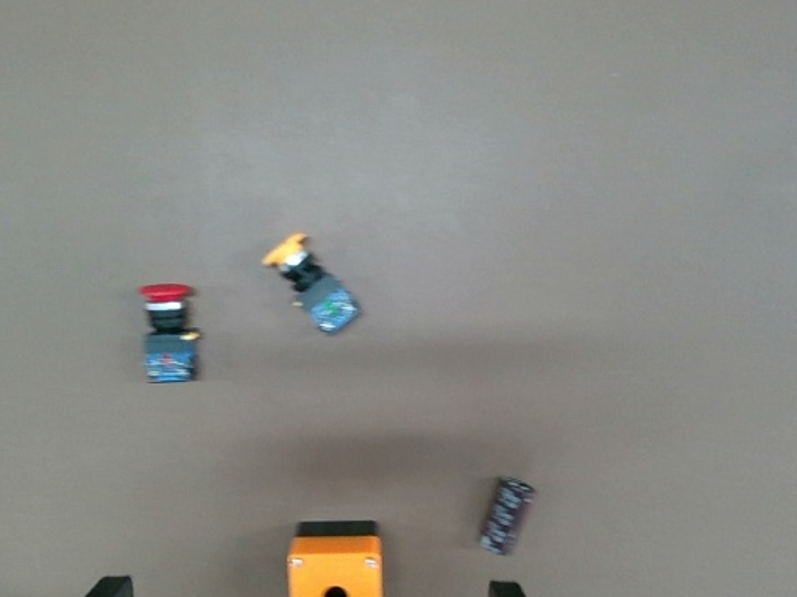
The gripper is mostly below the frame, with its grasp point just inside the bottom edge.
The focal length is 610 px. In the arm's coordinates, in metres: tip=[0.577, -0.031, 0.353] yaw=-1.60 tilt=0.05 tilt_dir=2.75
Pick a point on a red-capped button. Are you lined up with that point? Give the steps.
Red-capped button: at (162, 292)
Where the gripper would land: (347, 377)
Gap right in the picture ~ -0.144 m
Gap up in the picture ~ 0.075 m
Picture right, in the arm's axes = (cos(yaw), sin(yaw)) = (cos(-1.60), sin(-1.60)) = (-0.029, -1.000)
Picture up, in the arm's axes = (-sin(yaw), cos(yaw)) = (1.000, -0.029)
Move = gap right * picture right + gap up * picture up = -0.144 * (-0.029, -1.000) + 0.075 * (1.000, -0.029) = (0.079, 0.142) m
Goal = tip + move = (0.577, -0.031) + (0.079, 0.142) = (0.656, 0.111) m
Length of the move = sqrt(0.079**2 + 0.142**2) = 0.162 m
Lined up (within 0.02 m)? 0.162 >= 0.02, so no
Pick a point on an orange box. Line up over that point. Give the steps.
Orange box: at (332, 569)
Where the gripper would land: (347, 377)
Gap right in the picture ~ -0.013 m
Gap up in the picture ~ -0.147 m
Picture right, in the arm's axes = (cos(yaw), sin(yaw)) = (cos(-1.60), sin(-1.60)) = (-0.029, -1.000)
Picture up, in the arm's axes = (-sin(yaw), cos(yaw)) = (1.000, -0.029)
Move = gap right * picture right + gap up * picture up = -0.013 * (-0.029, -1.000) + (-0.147) * (1.000, -0.029) = (-0.147, 0.017) m
Goal = tip + move = (0.577, -0.031) + (-0.147, 0.017) = (0.430, -0.014) m
Length of the move = sqrt((-0.147)**2 + 0.017**2) = 0.148 m
Lined up before the move (within 0.02 m)? 0.148 >= 0.02, so no
